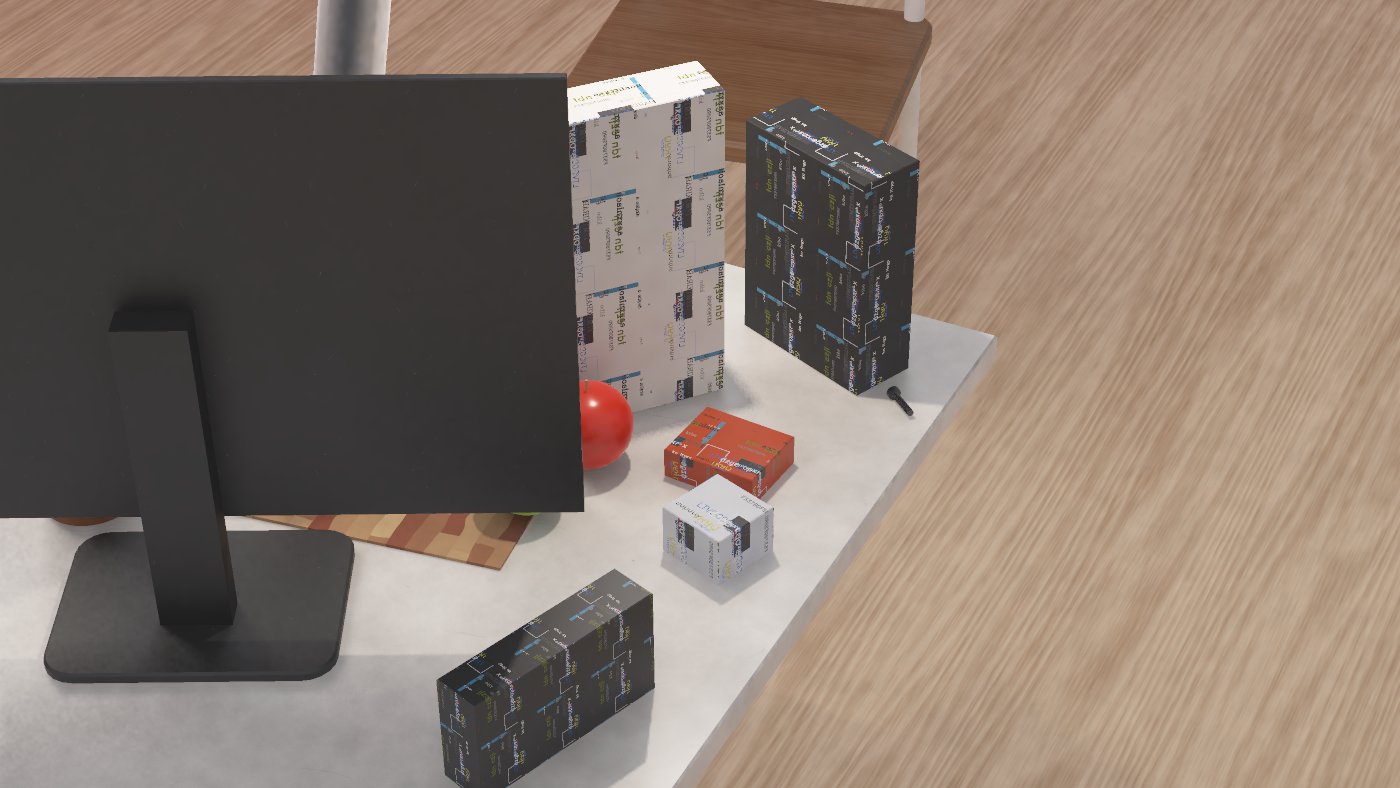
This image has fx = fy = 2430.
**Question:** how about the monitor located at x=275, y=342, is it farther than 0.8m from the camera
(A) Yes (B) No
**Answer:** A

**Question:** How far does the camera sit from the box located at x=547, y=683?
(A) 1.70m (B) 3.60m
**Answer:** A

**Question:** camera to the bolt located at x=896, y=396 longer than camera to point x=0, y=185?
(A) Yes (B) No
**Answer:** A

